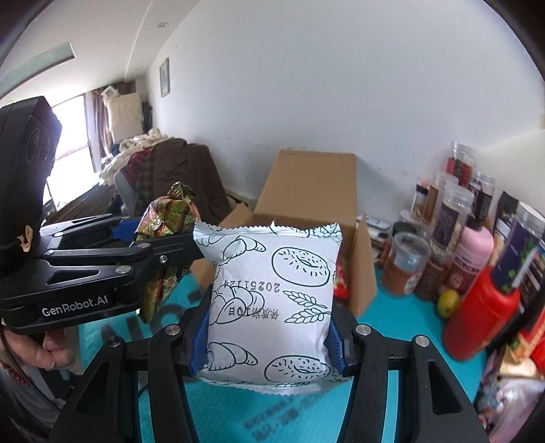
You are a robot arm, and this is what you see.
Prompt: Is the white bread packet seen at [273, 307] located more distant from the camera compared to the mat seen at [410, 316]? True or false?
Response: false

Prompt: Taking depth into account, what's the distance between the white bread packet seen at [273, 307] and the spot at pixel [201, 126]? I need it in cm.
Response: 137.4

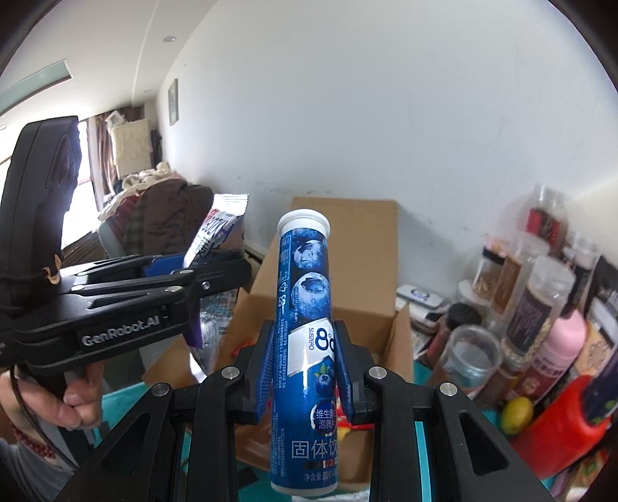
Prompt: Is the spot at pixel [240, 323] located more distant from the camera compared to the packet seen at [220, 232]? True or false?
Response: true

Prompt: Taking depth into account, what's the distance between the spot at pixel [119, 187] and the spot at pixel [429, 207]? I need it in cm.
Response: 240.4

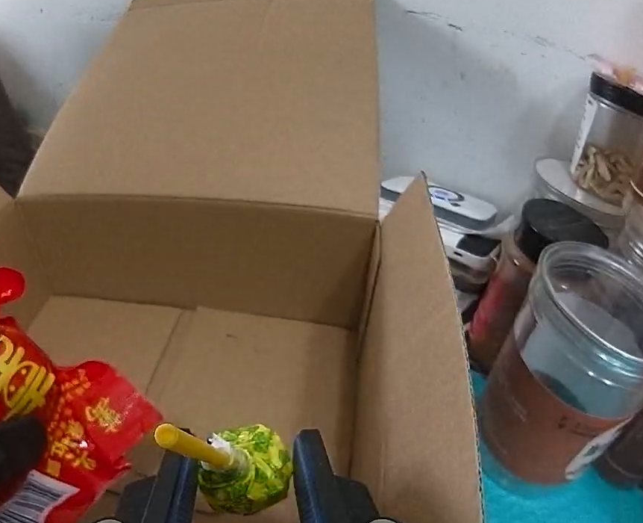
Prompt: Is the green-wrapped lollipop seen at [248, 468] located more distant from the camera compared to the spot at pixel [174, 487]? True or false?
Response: true

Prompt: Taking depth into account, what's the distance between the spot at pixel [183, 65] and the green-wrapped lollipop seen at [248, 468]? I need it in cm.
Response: 29.4

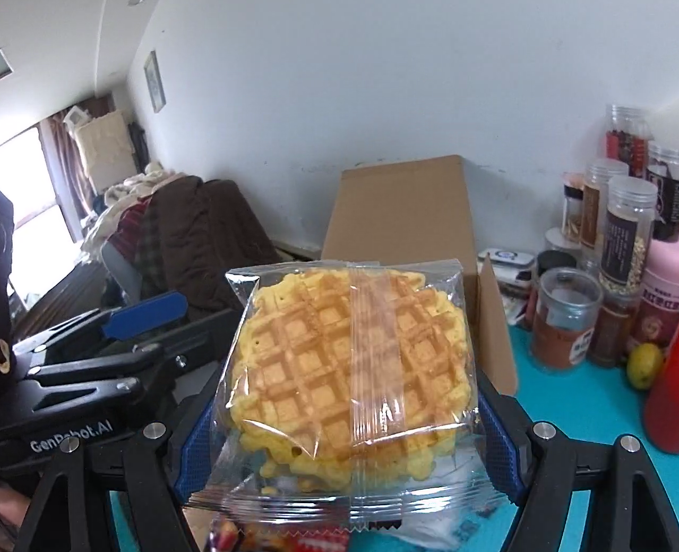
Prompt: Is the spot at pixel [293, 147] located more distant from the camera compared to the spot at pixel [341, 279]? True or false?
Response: true

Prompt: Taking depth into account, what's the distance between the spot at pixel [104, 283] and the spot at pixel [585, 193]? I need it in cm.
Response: 146.1

